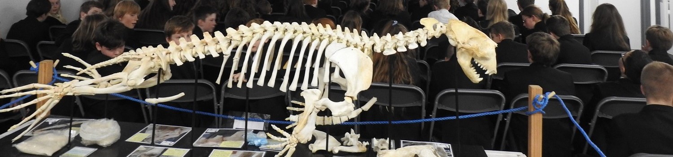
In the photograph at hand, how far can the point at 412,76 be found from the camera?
390 centimetres

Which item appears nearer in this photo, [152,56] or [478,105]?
[152,56]

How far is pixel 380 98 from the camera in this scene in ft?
12.2

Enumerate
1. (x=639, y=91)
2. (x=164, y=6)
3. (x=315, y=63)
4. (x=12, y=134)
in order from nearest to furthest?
(x=315, y=63) → (x=12, y=134) → (x=639, y=91) → (x=164, y=6)

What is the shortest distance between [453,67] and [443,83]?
9.0 inches

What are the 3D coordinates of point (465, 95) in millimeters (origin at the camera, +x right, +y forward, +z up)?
(927, 3658, -125)

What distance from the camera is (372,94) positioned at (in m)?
3.76

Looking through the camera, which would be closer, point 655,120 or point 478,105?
point 655,120

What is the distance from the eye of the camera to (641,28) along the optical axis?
8.82 m

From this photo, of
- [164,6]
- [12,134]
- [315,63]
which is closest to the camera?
[315,63]

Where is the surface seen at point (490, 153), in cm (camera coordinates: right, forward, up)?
(97, 321, -47)

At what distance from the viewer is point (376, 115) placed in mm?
4074

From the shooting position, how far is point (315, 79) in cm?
282

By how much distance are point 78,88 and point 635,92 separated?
3884 millimetres

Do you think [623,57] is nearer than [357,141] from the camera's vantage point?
No

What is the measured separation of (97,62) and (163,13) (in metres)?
2.67

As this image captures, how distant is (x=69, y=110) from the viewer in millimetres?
4277

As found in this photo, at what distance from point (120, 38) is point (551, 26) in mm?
4550

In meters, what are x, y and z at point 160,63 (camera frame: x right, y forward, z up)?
(-0.97, 2.81, 0.08)

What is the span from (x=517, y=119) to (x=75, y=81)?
308 centimetres

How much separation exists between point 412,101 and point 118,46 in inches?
91.3

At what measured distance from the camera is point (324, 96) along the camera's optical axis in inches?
121

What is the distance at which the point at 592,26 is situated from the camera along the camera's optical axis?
241 inches
